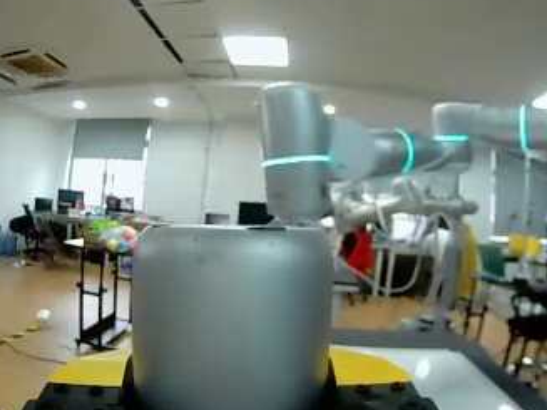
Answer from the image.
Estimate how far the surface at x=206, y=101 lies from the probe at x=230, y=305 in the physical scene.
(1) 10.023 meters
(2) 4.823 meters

(2) 4.823 meters

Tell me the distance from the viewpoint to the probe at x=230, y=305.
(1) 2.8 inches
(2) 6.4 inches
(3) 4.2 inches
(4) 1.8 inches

(1) 2.8 inches

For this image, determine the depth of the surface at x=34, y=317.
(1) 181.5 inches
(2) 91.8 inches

(2) 91.8 inches

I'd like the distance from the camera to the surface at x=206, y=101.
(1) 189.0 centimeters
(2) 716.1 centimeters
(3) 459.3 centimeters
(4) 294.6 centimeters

(3) 459.3 centimeters

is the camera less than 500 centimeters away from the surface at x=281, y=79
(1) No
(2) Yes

(2) Yes

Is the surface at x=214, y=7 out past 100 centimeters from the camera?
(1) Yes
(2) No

(1) Yes

